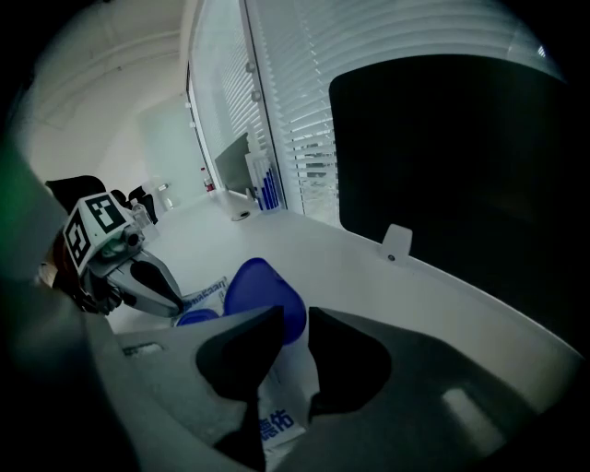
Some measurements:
Along the viewing direction, how far away is pixel (230, 132), in meters? Round it.

~0.54 m

Along the viewing direction, how far away is pixel (264, 178), in meters? Round it.

~0.37 m

Along the viewing direction, how far away is pixel (365, 207), in meters? Round it.

~0.19 m

Along the viewing direction, how far away is pixel (286, 164), in meters? Round it.

~0.36 m

Along the viewing direction, how far away is pixel (300, 178), in meters? Round it.

~0.35 m

